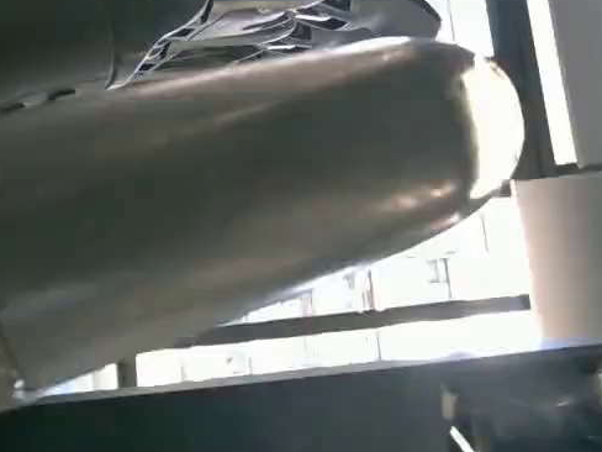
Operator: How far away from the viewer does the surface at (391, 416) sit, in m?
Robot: 0.348 m or so.
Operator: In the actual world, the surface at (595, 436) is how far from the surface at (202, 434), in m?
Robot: It comes to 0.257 m.
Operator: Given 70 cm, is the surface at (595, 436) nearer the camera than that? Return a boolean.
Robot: true
